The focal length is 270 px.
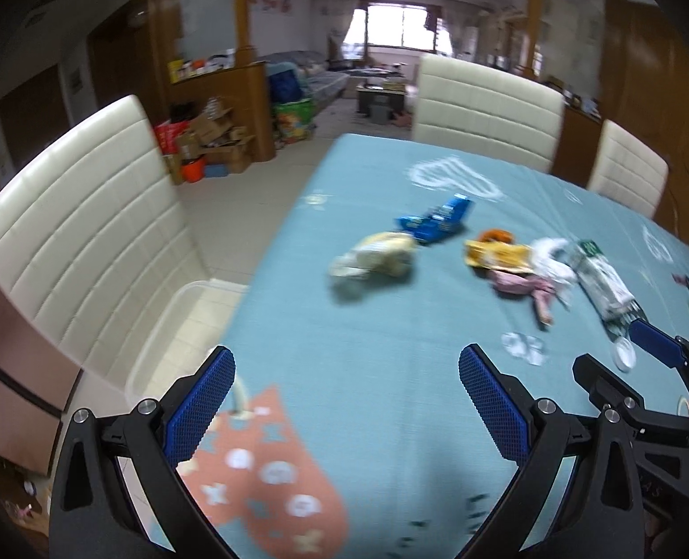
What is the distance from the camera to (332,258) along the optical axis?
282 mm

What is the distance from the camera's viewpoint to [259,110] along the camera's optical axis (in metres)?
1.800

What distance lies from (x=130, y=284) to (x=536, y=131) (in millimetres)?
975

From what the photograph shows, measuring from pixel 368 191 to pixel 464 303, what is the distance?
20.6 centimetres

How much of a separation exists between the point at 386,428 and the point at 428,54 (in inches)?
28.07

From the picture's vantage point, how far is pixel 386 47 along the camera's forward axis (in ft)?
13.539

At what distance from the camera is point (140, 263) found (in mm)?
425

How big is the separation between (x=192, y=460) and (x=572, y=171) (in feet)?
3.462

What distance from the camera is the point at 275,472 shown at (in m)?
0.150

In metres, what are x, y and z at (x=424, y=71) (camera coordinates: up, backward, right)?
(0.481, -0.483, 0.184)

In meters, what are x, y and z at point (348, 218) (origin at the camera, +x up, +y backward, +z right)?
(0.074, -0.327, 0.004)

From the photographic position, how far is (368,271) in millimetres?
246

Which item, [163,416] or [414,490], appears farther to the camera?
[414,490]

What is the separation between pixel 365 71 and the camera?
388.6cm

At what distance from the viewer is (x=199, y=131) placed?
1.690m

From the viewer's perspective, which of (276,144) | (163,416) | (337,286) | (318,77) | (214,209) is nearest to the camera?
(163,416)

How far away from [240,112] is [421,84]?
1836 millimetres

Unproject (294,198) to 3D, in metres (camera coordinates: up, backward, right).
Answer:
(0.529, -1.723, -0.329)

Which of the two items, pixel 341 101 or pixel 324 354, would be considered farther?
pixel 341 101

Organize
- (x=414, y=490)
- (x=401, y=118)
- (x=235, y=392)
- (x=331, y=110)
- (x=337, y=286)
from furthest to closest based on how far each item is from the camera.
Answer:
(x=331, y=110), (x=401, y=118), (x=337, y=286), (x=235, y=392), (x=414, y=490)

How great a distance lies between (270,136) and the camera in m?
2.039

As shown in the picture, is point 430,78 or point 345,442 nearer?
point 345,442

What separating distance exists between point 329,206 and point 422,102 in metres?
0.428
